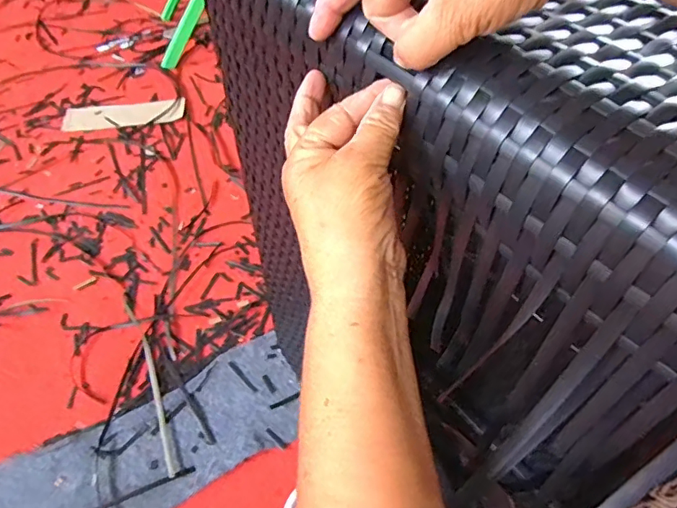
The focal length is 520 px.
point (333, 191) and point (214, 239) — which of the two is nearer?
point (333, 191)

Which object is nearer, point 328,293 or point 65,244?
point 328,293

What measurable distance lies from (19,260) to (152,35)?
35.20 inches

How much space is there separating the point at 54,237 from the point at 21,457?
469 mm

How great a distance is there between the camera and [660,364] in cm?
22.7

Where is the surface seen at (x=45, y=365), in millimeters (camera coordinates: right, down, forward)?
(-511, 194, 898)

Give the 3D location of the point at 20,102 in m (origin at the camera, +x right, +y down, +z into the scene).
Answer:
(-0.862, -0.412, 1.398)

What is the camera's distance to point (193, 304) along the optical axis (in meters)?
0.978

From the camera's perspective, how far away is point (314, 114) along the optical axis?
32.5cm

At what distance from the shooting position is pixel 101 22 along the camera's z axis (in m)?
1.674

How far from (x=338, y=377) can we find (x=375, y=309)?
36 mm

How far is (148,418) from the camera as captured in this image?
32.80 inches

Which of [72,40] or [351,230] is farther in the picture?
[72,40]

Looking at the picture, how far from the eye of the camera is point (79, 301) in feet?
3.228

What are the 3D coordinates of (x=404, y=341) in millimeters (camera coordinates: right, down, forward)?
(33, 44, 262)

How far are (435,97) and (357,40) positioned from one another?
0.221 ft

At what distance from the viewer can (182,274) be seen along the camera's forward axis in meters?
1.020

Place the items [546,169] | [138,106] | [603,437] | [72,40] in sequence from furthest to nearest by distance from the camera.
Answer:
[72,40] > [138,106] > [603,437] > [546,169]

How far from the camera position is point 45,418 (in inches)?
32.84

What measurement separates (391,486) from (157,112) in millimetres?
1312

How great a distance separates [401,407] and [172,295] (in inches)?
32.31

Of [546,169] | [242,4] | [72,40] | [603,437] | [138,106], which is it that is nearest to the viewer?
[546,169]

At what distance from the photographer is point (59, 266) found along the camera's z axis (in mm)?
1041
